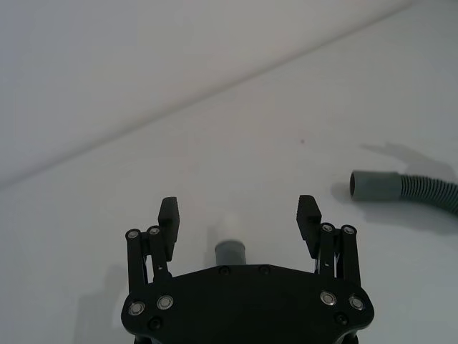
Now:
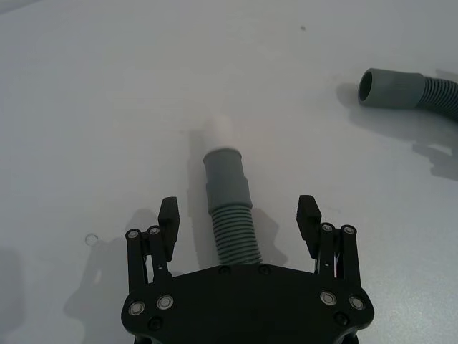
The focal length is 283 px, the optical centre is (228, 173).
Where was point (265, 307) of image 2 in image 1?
on the gripper
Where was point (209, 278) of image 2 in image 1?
on the gripper
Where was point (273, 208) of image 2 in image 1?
hidden
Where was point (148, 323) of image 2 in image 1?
on the gripper
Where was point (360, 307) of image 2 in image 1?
on the gripper
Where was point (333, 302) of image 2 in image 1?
on the gripper
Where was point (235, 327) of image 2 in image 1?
on the gripper
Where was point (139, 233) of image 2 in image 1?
on the gripper
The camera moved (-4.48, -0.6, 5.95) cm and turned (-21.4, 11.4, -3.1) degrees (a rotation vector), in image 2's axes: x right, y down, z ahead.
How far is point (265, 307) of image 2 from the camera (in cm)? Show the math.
Same point in image 1: it moves with the camera, so can't triangulate
Depth ≈ 9.9 cm
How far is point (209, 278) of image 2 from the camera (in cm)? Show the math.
Same point in image 1: it moves with the camera, so can't triangulate
Depth ≈ 11.0 cm
